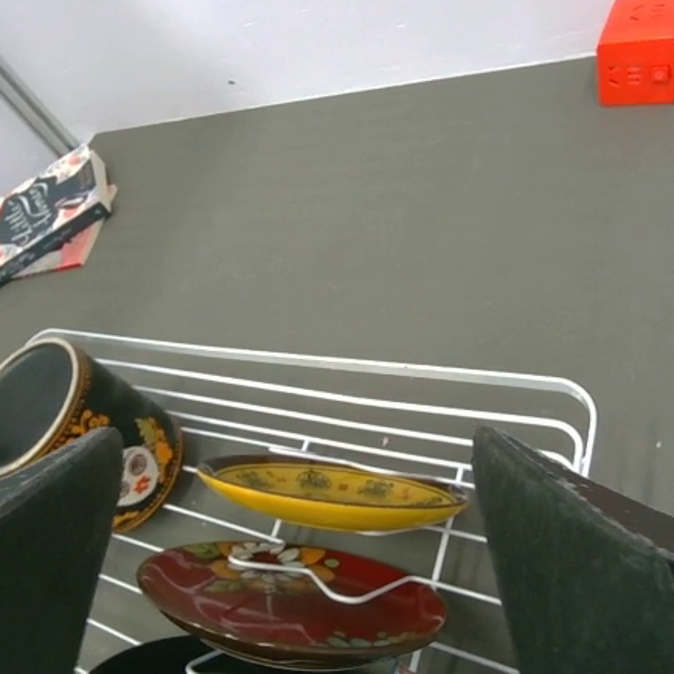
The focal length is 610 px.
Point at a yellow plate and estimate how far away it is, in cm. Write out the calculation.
Position in the image: (407, 496)
Opposite edges: (199, 474), (448, 517)
Size in the image = sqrt((448 - 199)^2 + (517 - 474)^2) = 253 px
Physical size ≈ 12.7 cm
Depth = focal length * physical size / size in the image = 610 * 12.7 / 253 = 30.6 cm
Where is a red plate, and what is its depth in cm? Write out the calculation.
Position in the image: (266, 617)
Opposite edges: (149, 596), (445, 617)
Size in the image = sqrt((445 - 149)^2 + (617 - 596)^2) = 297 px
Physical size ≈ 13.9 cm
Depth = focal length * physical size / size in the image = 610 * 13.9 / 297 = 28.5 cm
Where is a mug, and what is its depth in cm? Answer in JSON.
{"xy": [48, 395], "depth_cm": 38.4}
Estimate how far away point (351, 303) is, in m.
0.51
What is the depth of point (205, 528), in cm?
44.6
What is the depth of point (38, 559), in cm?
10.3
